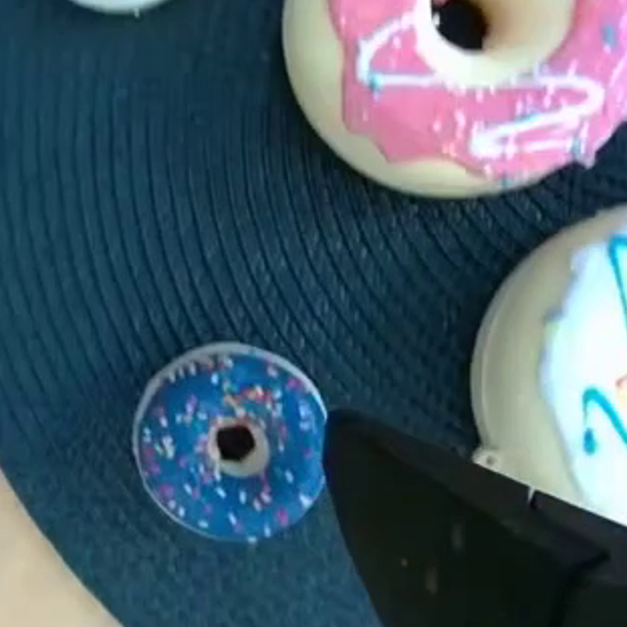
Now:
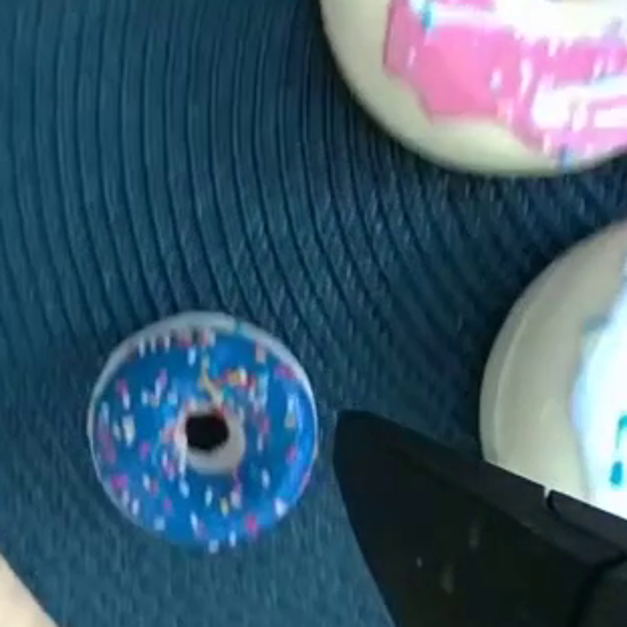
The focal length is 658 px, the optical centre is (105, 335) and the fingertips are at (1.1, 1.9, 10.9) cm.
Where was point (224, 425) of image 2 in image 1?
[249, 434]
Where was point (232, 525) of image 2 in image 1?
[266, 519]
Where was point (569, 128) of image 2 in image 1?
[504, 157]
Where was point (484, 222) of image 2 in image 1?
[455, 238]
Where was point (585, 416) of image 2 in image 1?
[555, 394]
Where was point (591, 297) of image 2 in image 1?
[547, 292]
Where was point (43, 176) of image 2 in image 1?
[74, 241]
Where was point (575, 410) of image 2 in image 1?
[546, 390]
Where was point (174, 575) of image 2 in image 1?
[222, 573]
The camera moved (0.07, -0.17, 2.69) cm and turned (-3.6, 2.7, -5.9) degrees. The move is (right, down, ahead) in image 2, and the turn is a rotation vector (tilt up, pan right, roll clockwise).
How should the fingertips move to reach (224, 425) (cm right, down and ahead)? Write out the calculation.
In image 1: (249, 434)
Lens distortion: small
Corrected for the turn = (249, 434) rotated by (3.6, -2.7, 5.9) degrees = (207, 404)
Parallax in y = 404 - 425 = -21 px
Pixels from centre = 404 - 335 = 69 px
Depth = (focal length · move down - pixels from centre · move ahead) / parallax = (658 · (-0.17) - 69 · 2.69) / (-21) = (-111.86 - 185.61) / (-21) = -297.47 / (-21) = 14.2 cm
Right of the camera = (x - centre x) · depth / focal length = (224 - 105) · 14.2 / 658 = 2.6 cm
Down from the camera = (y - centre y) · depth / focal length = (425 - 335) · 14.2 / 658 = 1.9 cm
Offset = (right, down, depth) - fingertips = (2.6, 1.9, 14.2) - (1.1, 1.9, 10.9) = (1.5, 0.0, 3.3) cm
Between the fingers? no
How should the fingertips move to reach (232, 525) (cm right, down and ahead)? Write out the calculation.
In image 1: (266, 519)
Lens distortion: small
Corrected for the turn = (266, 519) rotated by (3.6, -2.7, 5.9) degrees = (214, 487)
Parallax in y = 487 - 525 = -38 px
Pixels from centre = 487 - 335 = 152 px
Depth = (focal length · move down - pixels from centre · move ahead) / parallax = (658 · (-0.17) - 152 · 2.69) / (-38) = (-111.86 - 408.88) / (-38) = -520.74 / (-38) = 13.7 cm
Right of the camera = (x - centre x) · depth / focal length = (232 - 105) · 13.7 / 658 = 2.6 cm
Down from the camera = (y - centre y) · depth / focal length = (525 - 335) · 13.7 / 658 = 4.0 cm
Offset = (right, down, depth) - fingertips = (2.6, 4.0, 13.7) - (1.1, 1.9, 10.9) = (1.5, 2.1, 2.8) cm
Between the fingers? no
